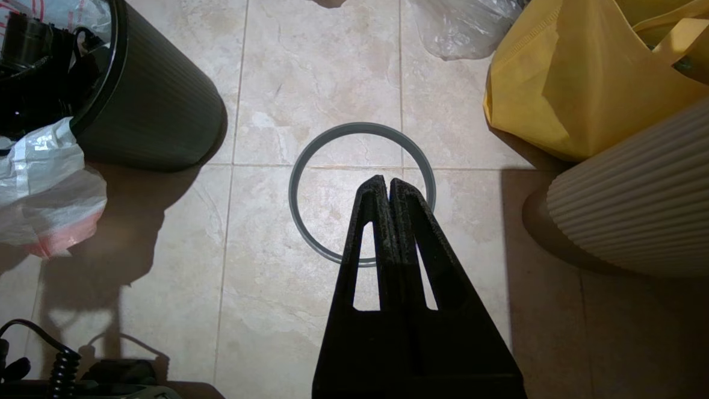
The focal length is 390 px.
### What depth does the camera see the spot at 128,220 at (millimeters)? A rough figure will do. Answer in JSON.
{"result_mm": 661}

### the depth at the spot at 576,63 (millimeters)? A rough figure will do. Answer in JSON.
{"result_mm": 529}

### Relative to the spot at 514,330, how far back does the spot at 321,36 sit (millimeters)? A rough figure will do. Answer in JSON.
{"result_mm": 110}

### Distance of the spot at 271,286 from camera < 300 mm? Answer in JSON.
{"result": false}

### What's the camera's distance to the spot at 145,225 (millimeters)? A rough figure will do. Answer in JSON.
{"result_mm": 659}

